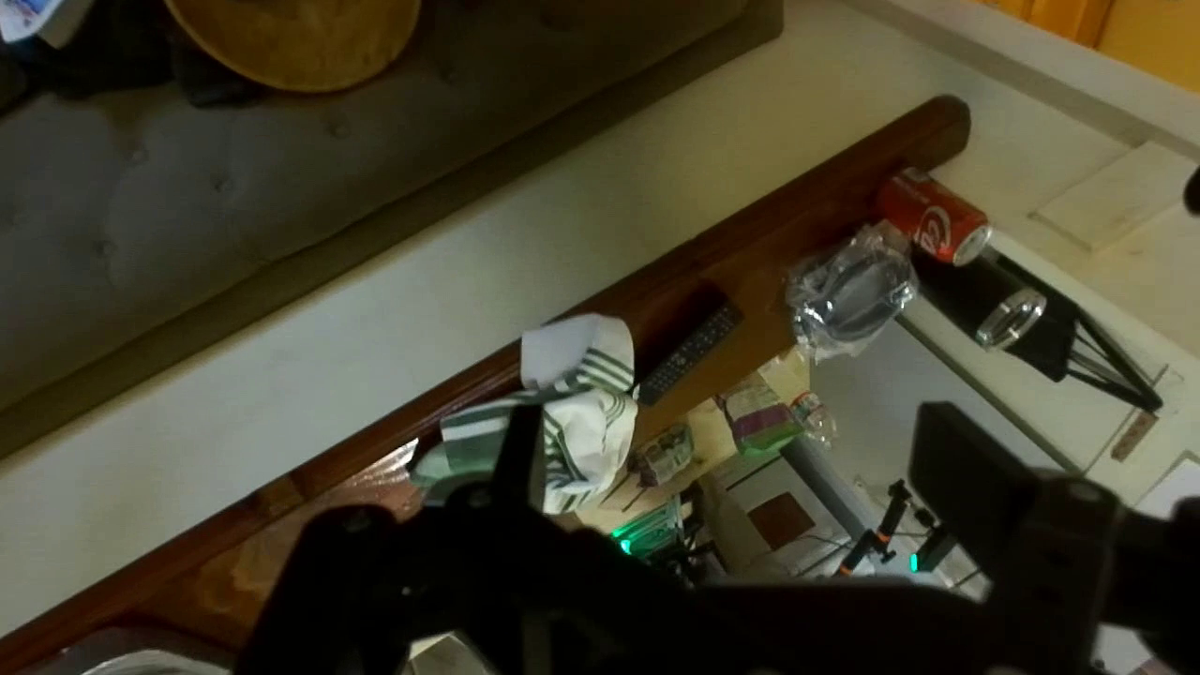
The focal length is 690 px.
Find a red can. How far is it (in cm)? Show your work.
Position in the image: (934, 217)
Endpoints: (883, 183), (982, 251)
Span in the image = √((982 − 883)² + (251 − 183)²) = 120 px
Actual span ≈ 13.2 cm
Distance from the camera = focal length × actual span ÷ span in the image = 690 × 13.2 ÷ 120 = 75.9 cm
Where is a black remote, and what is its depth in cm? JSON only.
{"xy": [694, 354], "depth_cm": 80.5}
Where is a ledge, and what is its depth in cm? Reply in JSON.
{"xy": [750, 229], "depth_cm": 76.5}
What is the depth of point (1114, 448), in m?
2.378
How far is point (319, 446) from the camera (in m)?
0.815
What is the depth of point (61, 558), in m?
0.808
